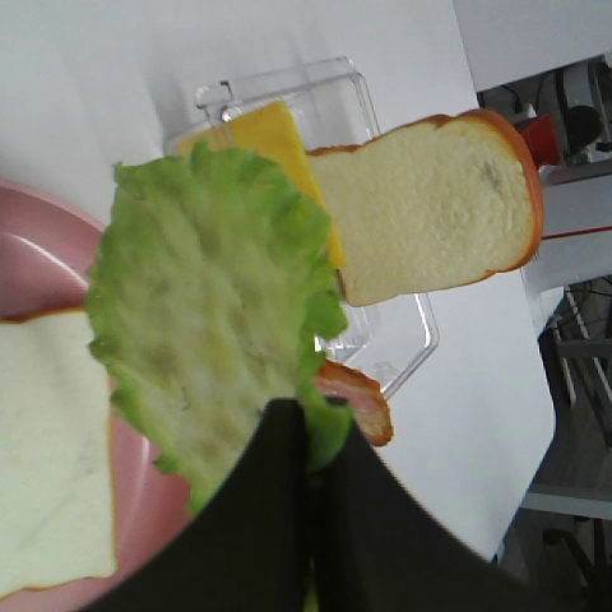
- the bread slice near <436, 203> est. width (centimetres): 12.2
